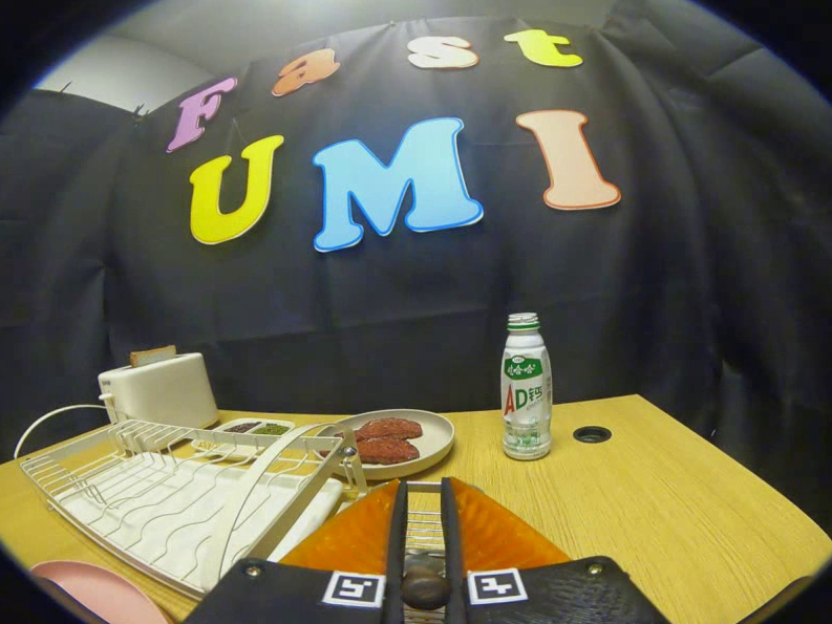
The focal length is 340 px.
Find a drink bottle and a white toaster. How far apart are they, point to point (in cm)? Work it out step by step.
Drink bottle: pixel (526, 387), depth ≈ 37.0 cm
White toaster: pixel (161, 389), depth ≈ 46.5 cm
Difference across the image ≈ 57.4 cm
Depth difference = 46.5 - 37.0 = 9.5 cm
Total distance = √(difference across the image² + depth difference²) = √(57.4² + 9.5²) = 58.2 cm
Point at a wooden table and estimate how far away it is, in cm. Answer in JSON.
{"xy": [689, 503], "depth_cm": 20.8}
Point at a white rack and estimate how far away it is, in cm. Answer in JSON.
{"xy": [165, 487], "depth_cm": 30.9}
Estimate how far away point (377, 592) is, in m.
0.06
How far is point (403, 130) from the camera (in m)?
0.59
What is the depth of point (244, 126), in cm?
65.3
